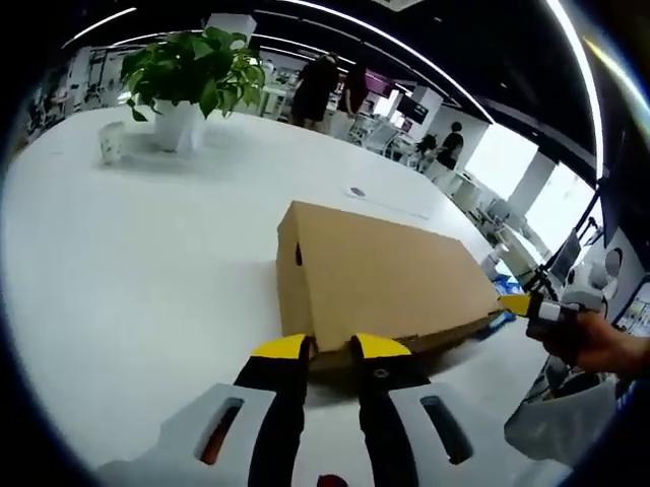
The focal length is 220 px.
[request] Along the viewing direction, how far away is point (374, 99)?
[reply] 123.0in
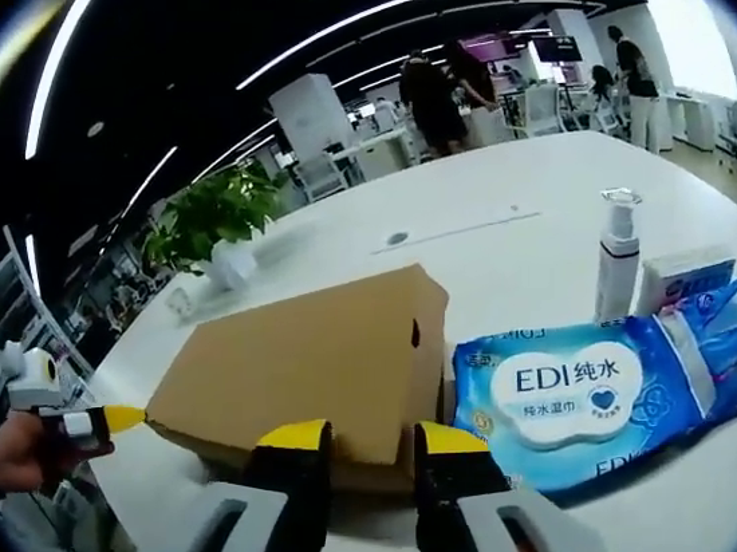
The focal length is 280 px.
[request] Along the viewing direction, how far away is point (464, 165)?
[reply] 29.7in
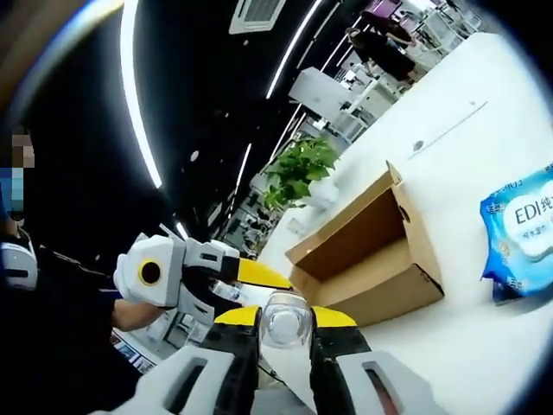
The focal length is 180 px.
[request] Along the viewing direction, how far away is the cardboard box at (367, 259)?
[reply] 13.1in
